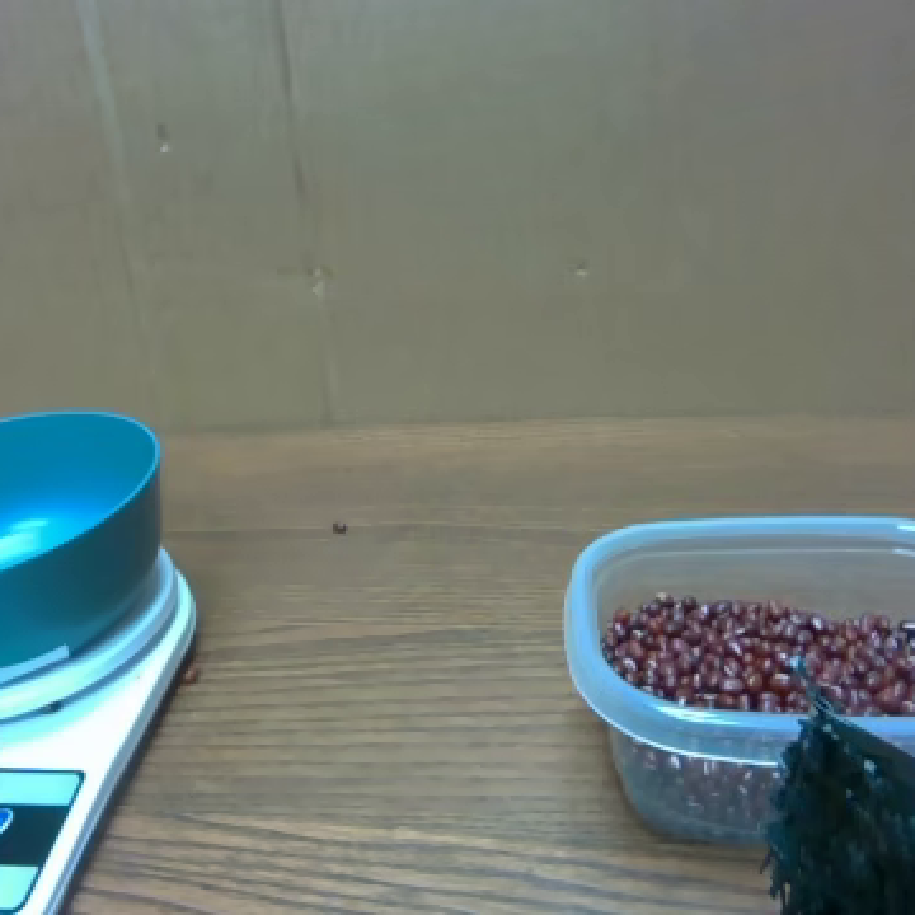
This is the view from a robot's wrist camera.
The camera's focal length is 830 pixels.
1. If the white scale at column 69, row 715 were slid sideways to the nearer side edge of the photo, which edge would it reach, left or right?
Left
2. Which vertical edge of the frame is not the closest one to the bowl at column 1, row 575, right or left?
Right
